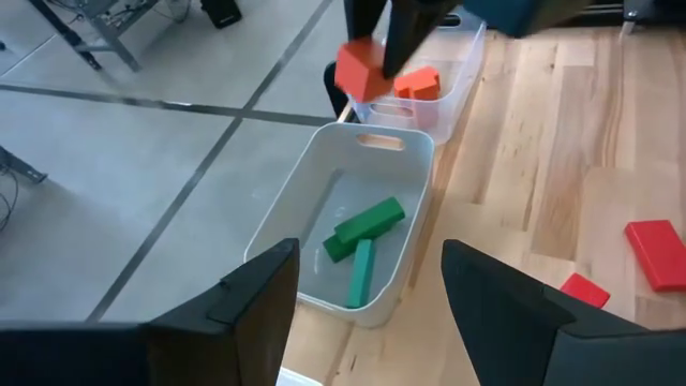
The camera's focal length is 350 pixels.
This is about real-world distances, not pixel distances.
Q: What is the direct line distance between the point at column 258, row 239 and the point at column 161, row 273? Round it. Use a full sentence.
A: The distance from the point at column 258, row 239 to the point at column 161, row 273 is 1.6 m.
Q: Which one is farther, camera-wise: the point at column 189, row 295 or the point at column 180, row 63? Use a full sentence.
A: Of the point at column 189, row 295 and the point at column 180, row 63, the one farther from the camera is the point at column 180, row 63.
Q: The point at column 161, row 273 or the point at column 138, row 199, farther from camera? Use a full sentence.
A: Comparing the point at column 138, row 199 and the point at column 161, row 273, the more distant object is the point at column 138, row 199.
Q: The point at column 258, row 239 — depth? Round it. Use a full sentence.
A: Along the camera's viewing axis, the point at column 258, row 239 is 0.3 m out.
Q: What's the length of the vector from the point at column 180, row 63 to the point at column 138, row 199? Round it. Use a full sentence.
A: The point at column 138, row 199 lies at a distance from the point at column 180, row 63 of about 1.5 m.
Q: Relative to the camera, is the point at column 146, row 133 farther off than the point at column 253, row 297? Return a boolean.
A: true
